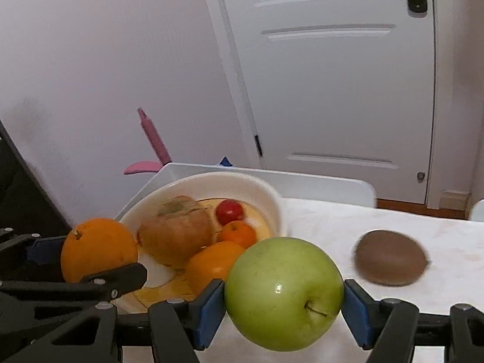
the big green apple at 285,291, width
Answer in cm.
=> around 4.4 cm
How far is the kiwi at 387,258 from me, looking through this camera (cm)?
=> around 25.4 cm
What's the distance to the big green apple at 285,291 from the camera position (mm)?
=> around 113 mm
